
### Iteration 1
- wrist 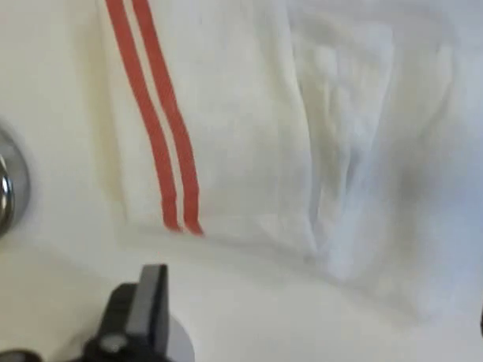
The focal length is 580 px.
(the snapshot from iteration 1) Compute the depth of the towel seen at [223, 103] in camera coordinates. roughly 315 mm
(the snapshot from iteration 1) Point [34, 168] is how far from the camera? roughly 405 mm

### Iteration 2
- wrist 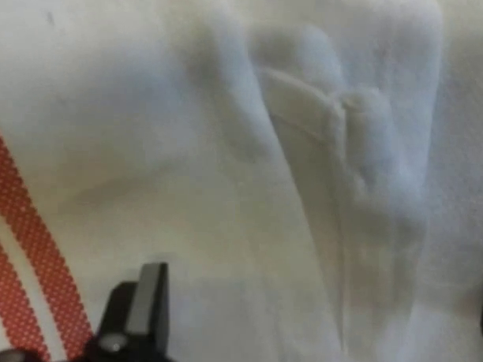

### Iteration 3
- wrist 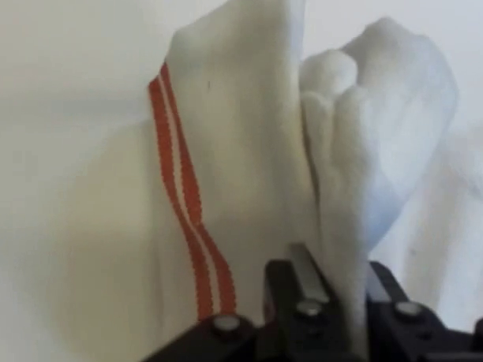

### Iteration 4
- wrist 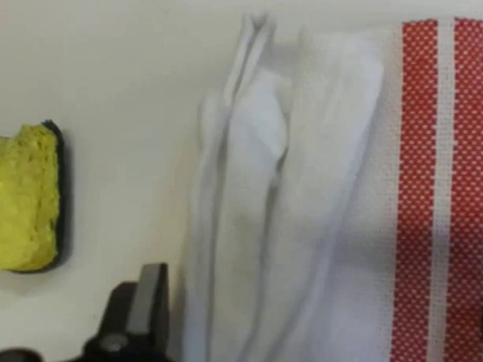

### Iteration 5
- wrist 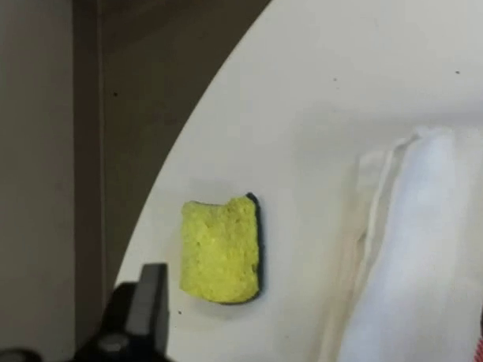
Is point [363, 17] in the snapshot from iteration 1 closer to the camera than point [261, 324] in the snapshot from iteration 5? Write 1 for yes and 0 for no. 1
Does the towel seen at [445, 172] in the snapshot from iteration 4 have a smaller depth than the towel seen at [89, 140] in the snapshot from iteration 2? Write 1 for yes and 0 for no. 0
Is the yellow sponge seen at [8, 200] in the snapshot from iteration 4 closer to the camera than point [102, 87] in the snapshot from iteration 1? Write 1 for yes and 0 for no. 1
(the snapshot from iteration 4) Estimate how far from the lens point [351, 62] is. roughly 191 mm
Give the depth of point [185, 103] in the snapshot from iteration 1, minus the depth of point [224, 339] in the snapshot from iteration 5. -55 mm
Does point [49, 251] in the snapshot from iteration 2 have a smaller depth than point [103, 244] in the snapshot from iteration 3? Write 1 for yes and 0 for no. 1
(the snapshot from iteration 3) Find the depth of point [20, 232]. roughly 277 mm
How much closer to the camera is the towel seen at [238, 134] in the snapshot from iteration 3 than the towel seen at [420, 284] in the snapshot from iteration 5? 143 mm
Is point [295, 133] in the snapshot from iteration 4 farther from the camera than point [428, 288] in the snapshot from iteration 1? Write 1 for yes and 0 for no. 0
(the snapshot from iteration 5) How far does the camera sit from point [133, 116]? roughly 1625 mm
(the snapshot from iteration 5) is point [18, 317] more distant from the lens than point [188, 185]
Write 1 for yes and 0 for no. 1
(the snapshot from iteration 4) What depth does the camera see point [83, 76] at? roughly 288 mm
